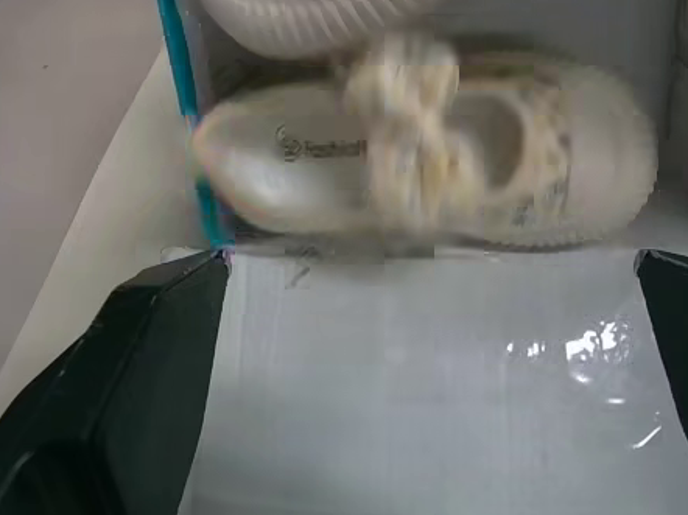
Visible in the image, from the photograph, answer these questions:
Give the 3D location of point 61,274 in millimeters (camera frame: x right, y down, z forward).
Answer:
(-138, 8, 309)

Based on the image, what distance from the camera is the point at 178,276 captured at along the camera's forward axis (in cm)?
8.3

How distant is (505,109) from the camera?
0.205m

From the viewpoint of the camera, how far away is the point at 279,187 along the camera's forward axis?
0.230 m

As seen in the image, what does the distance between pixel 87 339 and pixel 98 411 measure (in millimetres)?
11

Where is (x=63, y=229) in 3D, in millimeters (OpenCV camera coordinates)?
(-144, -15, 325)

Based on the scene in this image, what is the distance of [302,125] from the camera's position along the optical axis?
0.228m

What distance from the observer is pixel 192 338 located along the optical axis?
0.284 feet

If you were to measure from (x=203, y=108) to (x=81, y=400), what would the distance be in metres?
0.210

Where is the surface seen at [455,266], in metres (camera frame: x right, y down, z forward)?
(0.050, 0.004, 0.274)

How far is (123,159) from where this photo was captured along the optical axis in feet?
1.117

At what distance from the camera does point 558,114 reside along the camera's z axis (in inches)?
8.21

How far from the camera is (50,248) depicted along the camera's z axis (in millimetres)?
320

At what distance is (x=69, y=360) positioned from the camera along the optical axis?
6.7 cm
